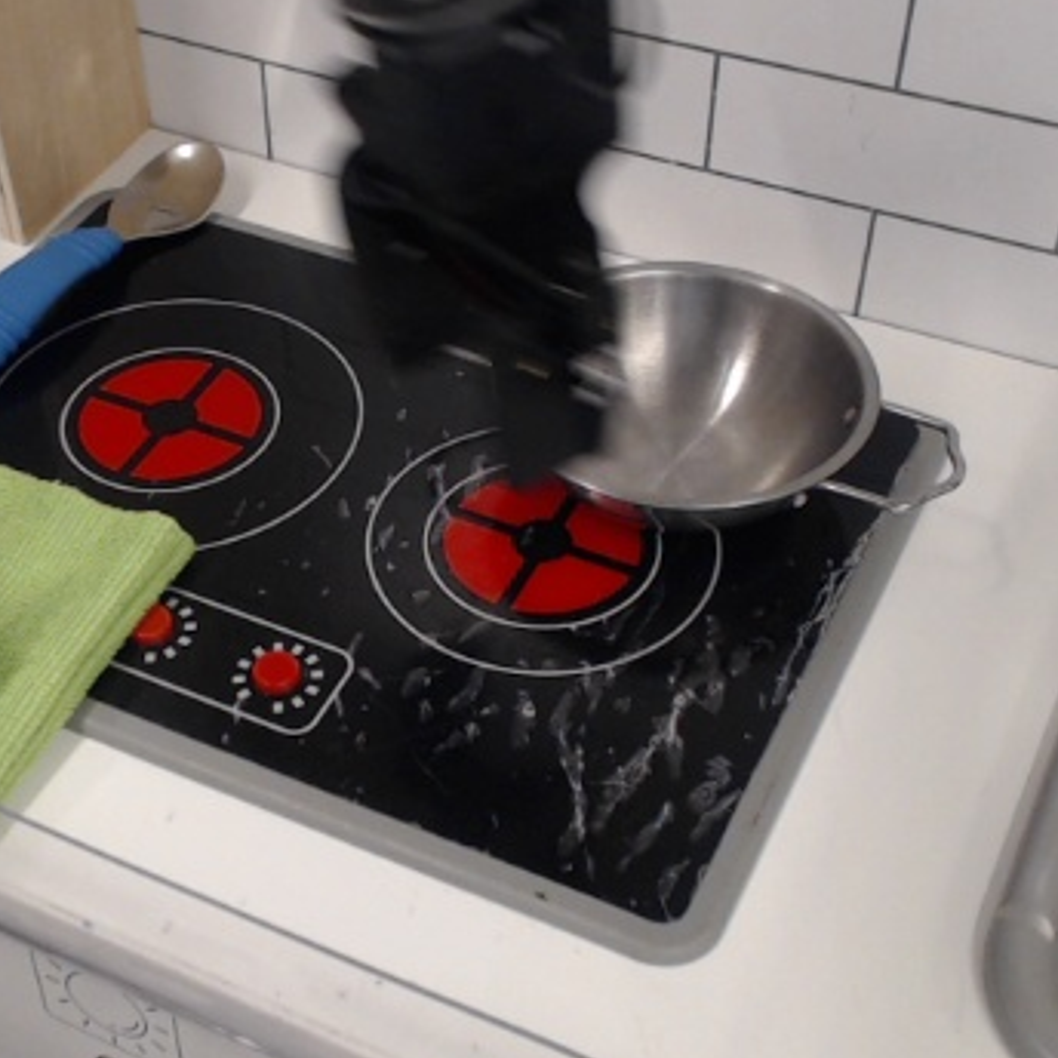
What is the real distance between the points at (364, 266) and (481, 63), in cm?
7.9
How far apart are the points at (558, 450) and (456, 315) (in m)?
0.06
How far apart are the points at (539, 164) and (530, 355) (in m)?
0.04
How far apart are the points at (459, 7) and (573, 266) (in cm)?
5.3
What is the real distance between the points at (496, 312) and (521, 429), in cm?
2.9
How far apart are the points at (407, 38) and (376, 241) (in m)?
0.08
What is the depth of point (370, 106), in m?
0.42
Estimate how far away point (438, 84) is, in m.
0.37
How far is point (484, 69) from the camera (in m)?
0.37
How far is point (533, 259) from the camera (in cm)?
37.0
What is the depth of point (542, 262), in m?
0.37
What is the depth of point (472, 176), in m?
0.39
